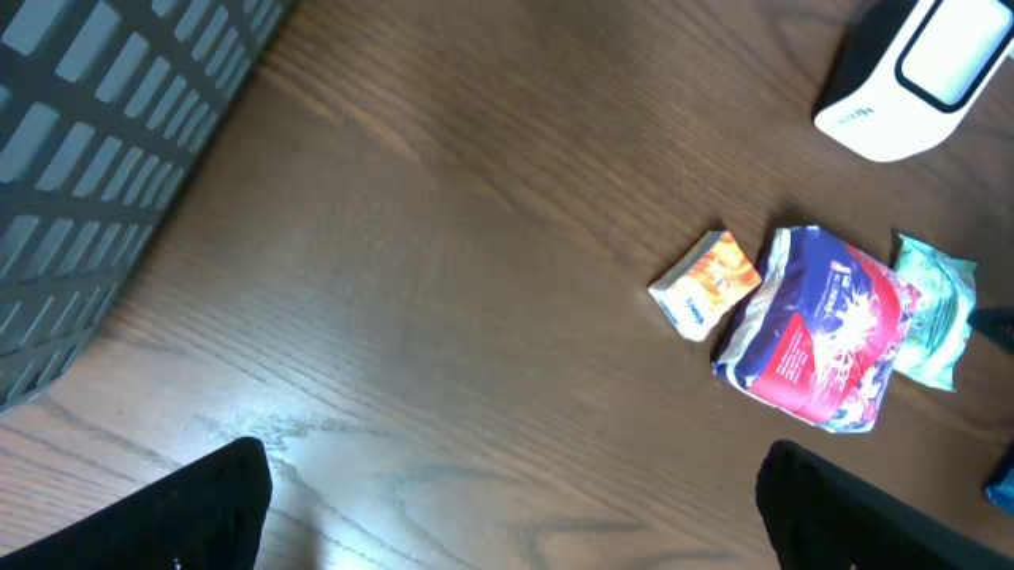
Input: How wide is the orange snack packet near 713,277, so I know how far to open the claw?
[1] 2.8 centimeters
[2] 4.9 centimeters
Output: [2]
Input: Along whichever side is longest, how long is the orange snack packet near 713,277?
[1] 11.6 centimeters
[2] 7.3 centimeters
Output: [2]
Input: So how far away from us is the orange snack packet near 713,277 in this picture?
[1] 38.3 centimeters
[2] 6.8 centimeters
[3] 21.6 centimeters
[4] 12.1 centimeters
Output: [1]
